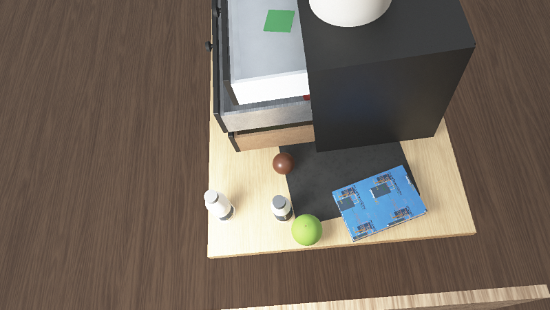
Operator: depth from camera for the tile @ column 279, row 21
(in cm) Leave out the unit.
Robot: 92.5
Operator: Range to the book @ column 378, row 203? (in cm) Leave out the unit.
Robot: 93.3
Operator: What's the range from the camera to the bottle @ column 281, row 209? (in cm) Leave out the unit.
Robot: 89.7
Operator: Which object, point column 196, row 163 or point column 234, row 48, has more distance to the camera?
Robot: point column 196, row 163
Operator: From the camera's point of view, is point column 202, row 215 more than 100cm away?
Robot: Yes.
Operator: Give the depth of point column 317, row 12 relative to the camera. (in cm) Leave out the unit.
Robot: 76.6
